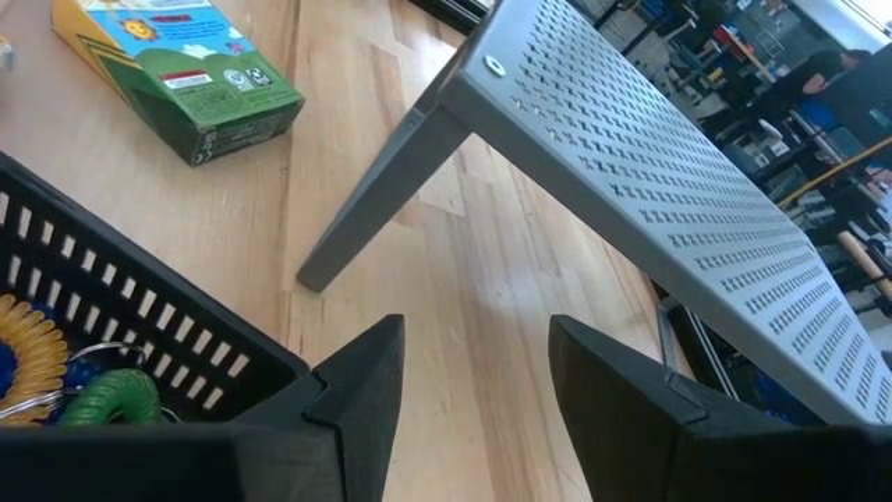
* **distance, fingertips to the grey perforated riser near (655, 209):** 110 mm
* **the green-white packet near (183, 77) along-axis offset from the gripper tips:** 138 mm
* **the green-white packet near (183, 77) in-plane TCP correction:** 137 mm left; 59 mm up
